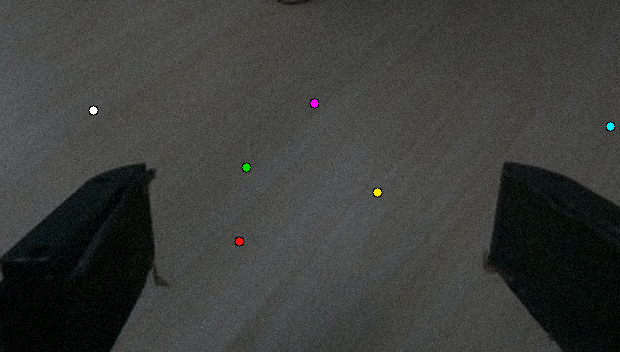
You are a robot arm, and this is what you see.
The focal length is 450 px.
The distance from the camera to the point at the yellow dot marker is 6.1 in.
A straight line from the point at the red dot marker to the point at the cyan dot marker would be 5.7 in long.
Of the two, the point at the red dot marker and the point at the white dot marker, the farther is the point at the white dot marker.
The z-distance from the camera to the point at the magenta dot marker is 7.2 in.
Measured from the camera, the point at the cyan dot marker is 6.9 in away.
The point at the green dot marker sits 6.4 in from the camera.
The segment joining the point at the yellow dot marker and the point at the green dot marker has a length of 1.9 in.
